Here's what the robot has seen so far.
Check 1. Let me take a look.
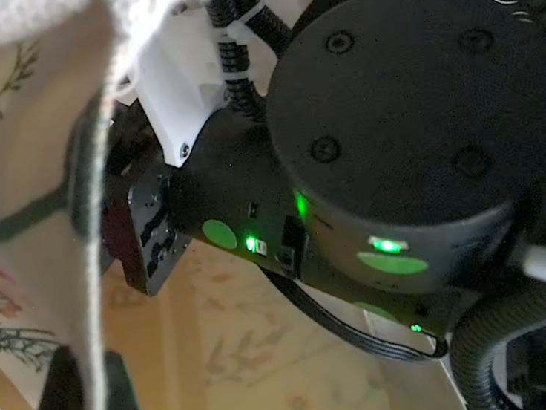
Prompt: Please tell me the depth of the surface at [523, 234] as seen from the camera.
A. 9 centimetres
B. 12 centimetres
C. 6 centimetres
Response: B.

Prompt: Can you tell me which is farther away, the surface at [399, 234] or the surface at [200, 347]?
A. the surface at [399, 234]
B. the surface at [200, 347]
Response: B.

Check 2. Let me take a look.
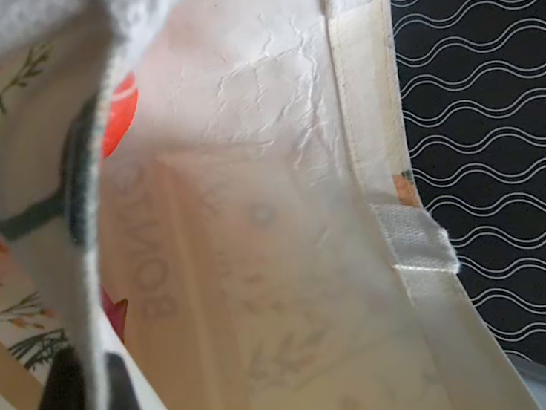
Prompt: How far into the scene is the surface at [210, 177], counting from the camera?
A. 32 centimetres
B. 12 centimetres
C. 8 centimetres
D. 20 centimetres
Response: A.

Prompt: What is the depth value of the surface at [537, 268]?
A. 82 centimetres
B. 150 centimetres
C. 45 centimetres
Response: A.

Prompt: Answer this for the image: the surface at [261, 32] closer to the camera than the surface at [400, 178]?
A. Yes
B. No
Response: A.

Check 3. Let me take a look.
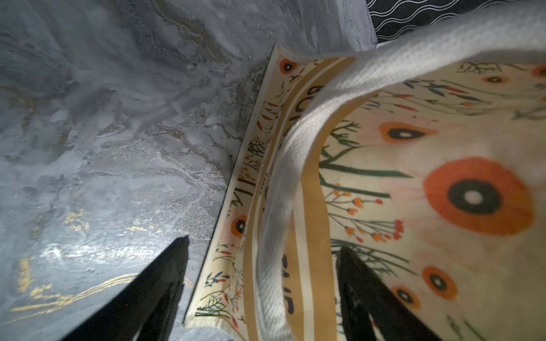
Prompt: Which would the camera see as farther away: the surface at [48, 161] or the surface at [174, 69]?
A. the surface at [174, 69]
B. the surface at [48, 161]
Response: A.

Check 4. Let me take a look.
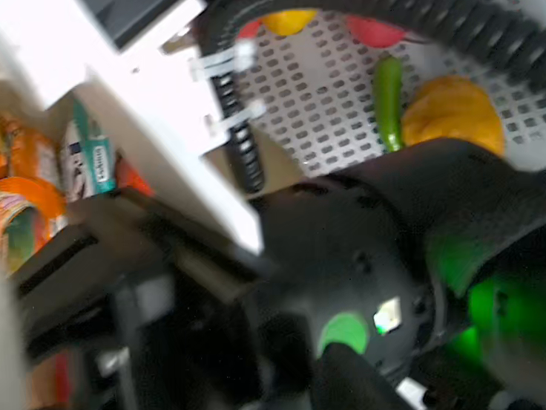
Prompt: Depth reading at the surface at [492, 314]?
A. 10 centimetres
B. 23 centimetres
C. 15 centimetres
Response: C.

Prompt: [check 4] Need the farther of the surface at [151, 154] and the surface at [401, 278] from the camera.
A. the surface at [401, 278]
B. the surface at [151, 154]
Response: A.

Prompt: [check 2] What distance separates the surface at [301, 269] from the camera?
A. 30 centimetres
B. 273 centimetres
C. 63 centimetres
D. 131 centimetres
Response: A.

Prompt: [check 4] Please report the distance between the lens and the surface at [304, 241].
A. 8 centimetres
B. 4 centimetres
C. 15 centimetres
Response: C.

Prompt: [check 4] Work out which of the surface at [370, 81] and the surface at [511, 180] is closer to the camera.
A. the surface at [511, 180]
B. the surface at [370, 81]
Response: A.

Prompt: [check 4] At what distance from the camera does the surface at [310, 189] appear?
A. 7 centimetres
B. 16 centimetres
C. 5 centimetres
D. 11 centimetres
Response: B.

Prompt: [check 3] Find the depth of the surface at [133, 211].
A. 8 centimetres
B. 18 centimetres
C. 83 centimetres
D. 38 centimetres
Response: B.

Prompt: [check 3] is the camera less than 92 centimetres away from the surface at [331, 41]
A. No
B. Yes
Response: B.

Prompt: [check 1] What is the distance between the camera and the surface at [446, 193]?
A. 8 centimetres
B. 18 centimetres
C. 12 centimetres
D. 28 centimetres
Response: C.

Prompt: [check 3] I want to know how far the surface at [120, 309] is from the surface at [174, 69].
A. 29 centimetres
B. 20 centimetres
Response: B.

